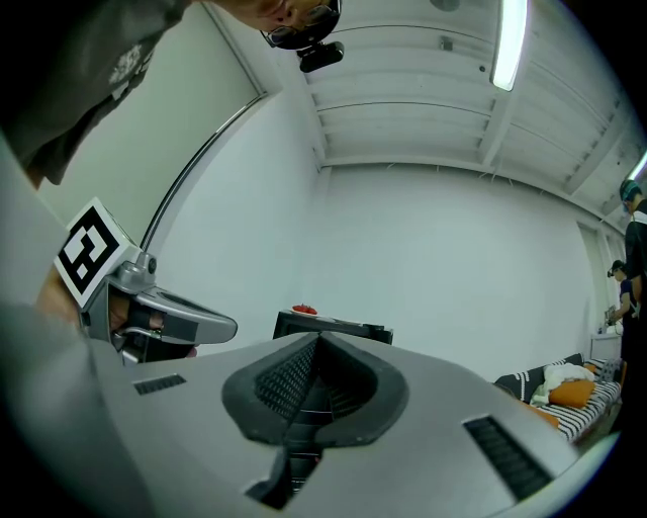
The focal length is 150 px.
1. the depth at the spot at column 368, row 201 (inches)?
54.7 in
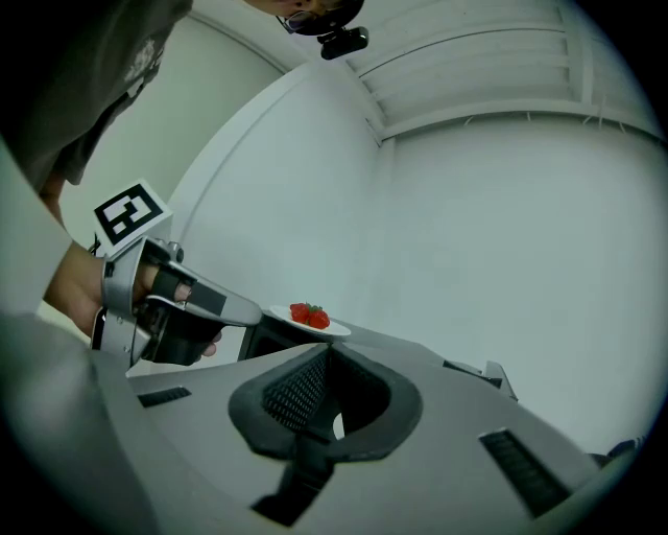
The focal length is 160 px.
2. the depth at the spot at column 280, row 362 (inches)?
3.1 in
